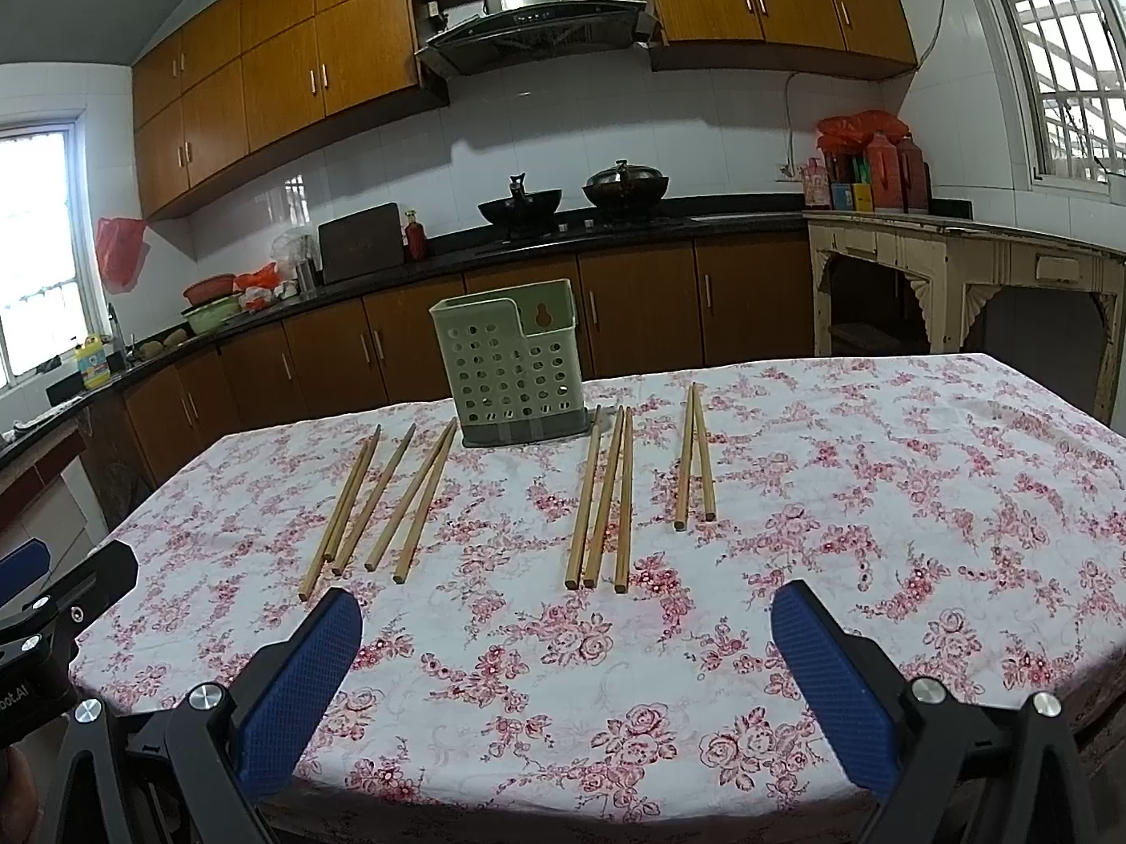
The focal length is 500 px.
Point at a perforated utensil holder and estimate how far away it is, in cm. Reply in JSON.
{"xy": [508, 344], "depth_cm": 44.5}
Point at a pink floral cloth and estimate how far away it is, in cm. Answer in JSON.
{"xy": [512, 724], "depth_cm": 20.9}
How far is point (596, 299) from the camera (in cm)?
157.4
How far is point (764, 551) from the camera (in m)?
0.292
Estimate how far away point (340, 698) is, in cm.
22.7
